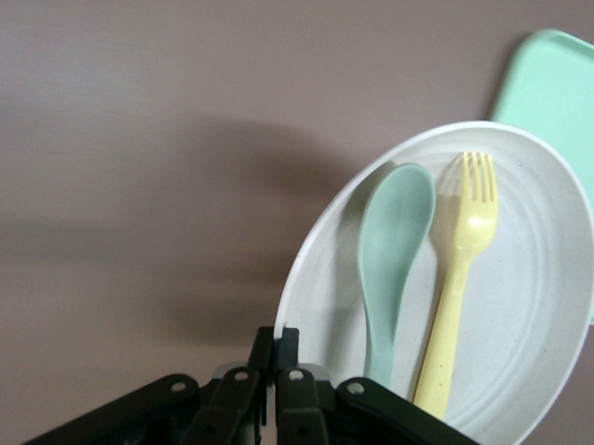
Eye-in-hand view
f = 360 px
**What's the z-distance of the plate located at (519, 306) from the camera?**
Approx. 20.7cm.

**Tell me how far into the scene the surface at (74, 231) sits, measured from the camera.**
Approx. 29.1cm.

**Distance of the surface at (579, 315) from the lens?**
Approx. 19.9cm.

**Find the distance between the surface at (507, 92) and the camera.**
Approx. 33.7cm.

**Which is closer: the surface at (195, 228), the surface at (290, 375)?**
The surface at (290, 375).

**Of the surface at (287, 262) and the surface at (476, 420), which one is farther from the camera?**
The surface at (287, 262).

